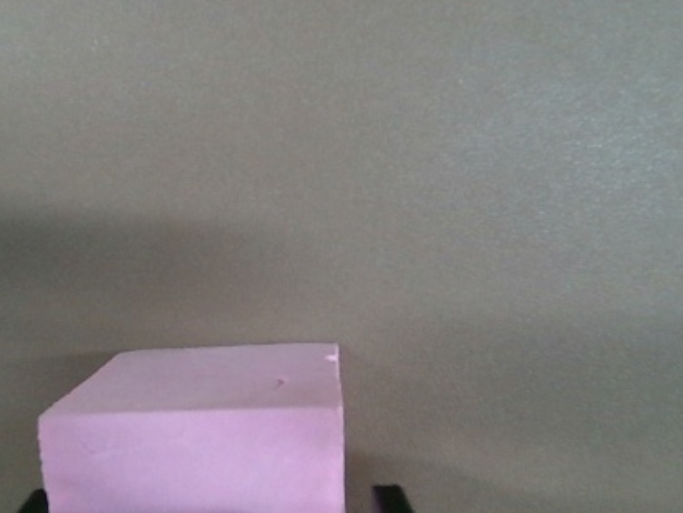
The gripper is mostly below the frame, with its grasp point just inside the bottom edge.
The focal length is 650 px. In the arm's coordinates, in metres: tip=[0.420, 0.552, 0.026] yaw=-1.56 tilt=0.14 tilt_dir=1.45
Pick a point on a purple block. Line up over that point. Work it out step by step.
Purple block: pixel (200, 487)
Where the gripper would land: (219, 505)
Error right in the picture ≈ 0.002 m
Error up in the picture ≈ 0.019 m
Picture right, in the arm's axes = (cos(yaw), sin(yaw)) = (cos(-1.56), sin(-1.56)) = (0.011, -1.000)
Picture up, in the arm's axes = (-sin(yaw), cos(yaw)) = (1.000, 0.011)
Move = error right * picture right + error up * picture up = 0.002 * (0.011, -1.000) + 0.019 * (1.000, 0.011) = (0.019, -0.002) m
Target = tip + move = (0.420, 0.552) + (0.019, -0.002) = (0.439, 0.550) m
Length of the move = sqrt(0.019^2 + (-0.002)^2) = 0.019 m
Lined up to begin with (within 0.02 m)? 0.019 < 0.02, so yes
